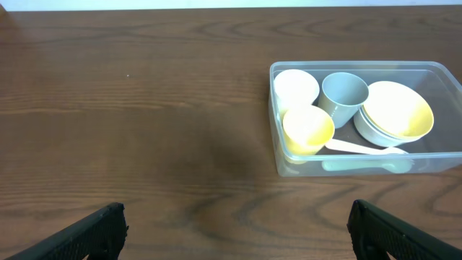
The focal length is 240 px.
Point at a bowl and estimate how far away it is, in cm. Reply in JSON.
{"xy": [397, 109], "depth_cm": 42.2}
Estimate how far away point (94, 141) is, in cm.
42.5
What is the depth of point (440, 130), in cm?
40.8
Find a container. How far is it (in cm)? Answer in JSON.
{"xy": [434, 156], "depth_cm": 34.0}
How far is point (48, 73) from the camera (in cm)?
51.2
